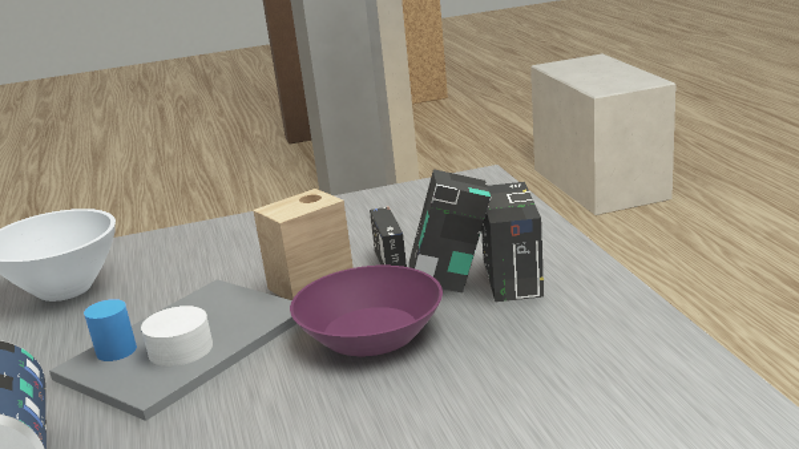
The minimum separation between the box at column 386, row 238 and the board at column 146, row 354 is 8.4 centimetres.
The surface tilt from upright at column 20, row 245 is 29 deg.
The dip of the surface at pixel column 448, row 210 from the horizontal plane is 90 deg.
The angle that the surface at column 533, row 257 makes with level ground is 90 deg.
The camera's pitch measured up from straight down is 68 deg.
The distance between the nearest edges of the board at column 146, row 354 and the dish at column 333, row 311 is 1.6 centimetres.
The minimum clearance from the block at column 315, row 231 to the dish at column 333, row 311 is 3.0 centimetres.
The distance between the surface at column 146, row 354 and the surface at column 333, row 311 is 15.3 centimetres.
